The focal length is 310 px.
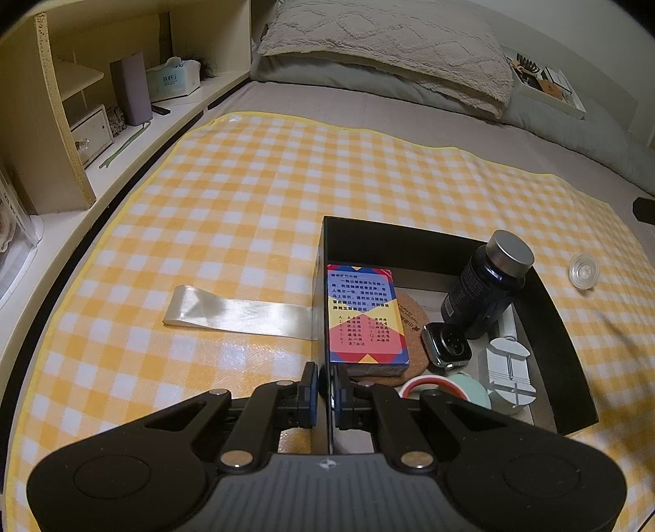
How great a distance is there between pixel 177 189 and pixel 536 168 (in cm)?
73.0

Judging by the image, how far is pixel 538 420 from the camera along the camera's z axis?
19.7cm

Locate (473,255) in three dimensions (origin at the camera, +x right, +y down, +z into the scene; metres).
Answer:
(0.118, -0.036, 0.225)

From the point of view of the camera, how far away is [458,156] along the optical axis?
1.588 ft

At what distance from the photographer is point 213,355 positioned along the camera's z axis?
0.684 feet

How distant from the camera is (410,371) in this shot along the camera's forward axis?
0.711 feet

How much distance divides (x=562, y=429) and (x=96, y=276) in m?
0.430

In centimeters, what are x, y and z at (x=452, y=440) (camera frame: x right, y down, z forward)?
(3.2, 3.6, 6.6)

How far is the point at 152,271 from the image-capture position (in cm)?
24.5

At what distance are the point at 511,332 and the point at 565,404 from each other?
8.5cm

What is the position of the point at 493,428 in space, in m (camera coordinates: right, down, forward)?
(0.046, 0.036, 0.070)

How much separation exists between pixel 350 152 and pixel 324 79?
0.423 metres

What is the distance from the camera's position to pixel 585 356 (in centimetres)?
25.2

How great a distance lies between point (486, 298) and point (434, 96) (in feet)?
2.504

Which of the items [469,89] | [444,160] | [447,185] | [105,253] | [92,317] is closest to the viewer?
[92,317]

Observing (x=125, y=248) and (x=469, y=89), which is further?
(x=469, y=89)

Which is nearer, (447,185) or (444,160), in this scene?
(447,185)

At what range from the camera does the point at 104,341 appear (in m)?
0.195

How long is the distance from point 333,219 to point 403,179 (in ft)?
0.843

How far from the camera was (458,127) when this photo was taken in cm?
62.8

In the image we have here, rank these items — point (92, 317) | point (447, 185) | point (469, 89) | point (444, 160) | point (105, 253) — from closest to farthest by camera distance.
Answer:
1. point (92, 317)
2. point (105, 253)
3. point (447, 185)
4. point (444, 160)
5. point (469, 89)

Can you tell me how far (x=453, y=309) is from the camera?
24.6cm

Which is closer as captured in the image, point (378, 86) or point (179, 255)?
point (179, 255)
